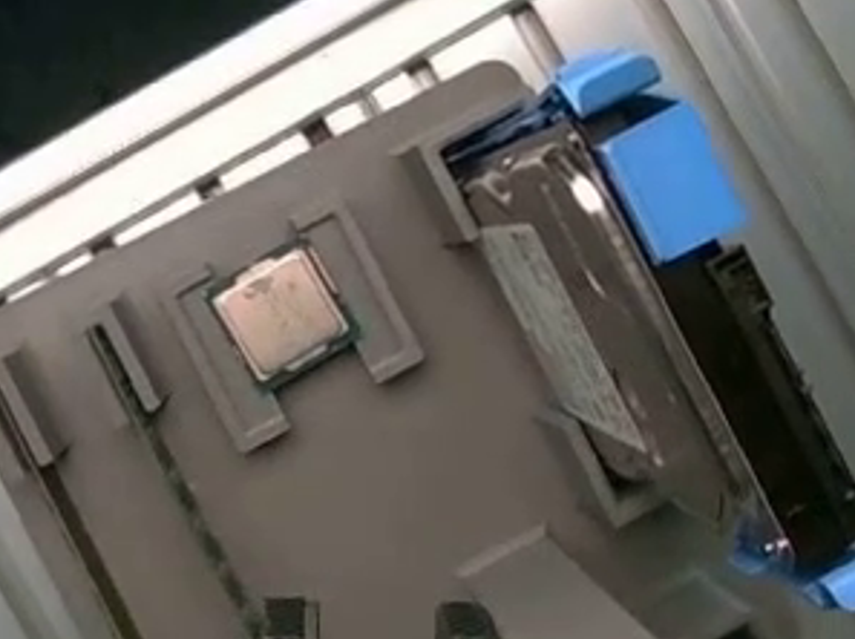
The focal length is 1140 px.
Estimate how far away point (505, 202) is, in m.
0.29
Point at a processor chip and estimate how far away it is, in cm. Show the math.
Position in the image: (280, 312)
Endpoints: (256, 263), (307, 366)
Apparent size = √((307 - 256)² + (366 - 263)²) = 115 px
Actual size ≈ 3.6 cm
Depth = focal length · actual size / apparent size = 1140 · 3.6 / 115 = 35.7 cm
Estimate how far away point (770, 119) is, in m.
0.38
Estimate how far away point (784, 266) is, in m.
0.38
